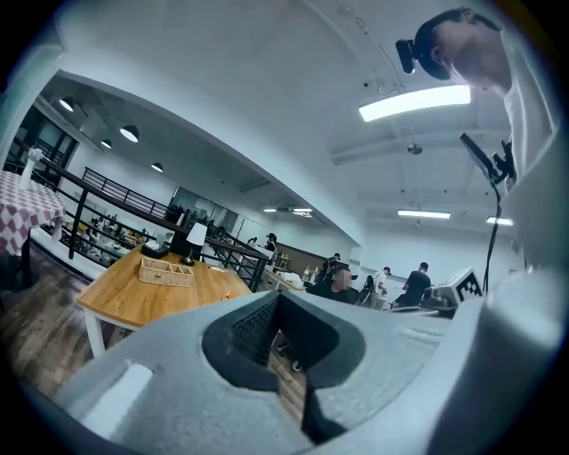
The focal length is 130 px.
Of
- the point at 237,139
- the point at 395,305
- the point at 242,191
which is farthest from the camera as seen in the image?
the point at 242,191

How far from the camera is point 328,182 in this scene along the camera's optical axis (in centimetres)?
283.7

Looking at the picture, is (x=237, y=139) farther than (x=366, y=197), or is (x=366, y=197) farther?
(x=366, y=197)

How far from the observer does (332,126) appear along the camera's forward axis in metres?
2.163

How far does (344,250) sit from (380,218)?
1719mm

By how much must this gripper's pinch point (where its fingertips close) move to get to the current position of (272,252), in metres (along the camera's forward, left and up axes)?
(3.660, 0.267, -0.738)

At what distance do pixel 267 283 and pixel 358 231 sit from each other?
3.302m

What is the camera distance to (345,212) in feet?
10.935

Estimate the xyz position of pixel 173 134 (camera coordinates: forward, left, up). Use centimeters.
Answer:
(336.3, 372.5, 314.1)

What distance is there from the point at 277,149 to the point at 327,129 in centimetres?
122.3

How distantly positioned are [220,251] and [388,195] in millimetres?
5368

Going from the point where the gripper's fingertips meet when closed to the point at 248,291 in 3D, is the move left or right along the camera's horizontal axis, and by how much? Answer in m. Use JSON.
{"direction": "left", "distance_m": 0.300}

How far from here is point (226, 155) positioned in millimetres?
4174

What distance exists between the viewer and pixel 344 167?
9.659 feet

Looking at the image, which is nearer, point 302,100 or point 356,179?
point 302,100

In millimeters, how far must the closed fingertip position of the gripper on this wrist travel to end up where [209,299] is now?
849

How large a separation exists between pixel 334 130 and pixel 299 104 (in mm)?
841

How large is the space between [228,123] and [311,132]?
1.674m

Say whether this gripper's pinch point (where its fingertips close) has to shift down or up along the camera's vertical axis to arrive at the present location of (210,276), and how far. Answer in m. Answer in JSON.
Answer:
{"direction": "down", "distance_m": 0.396}

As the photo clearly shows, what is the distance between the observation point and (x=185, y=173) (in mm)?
4841

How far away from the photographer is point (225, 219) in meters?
6.272

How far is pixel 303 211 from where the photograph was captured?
5183mm

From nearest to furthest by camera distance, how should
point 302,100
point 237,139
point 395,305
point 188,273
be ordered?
point 188,273, point 237,139, point 302,100, point 395,305

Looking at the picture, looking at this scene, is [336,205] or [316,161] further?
[336,205]

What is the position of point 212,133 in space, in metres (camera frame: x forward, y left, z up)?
(1.373, 0.864, 1.141)

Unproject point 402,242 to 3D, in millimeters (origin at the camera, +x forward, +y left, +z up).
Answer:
(3357, -3779, -535)

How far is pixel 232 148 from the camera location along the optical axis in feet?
5.154
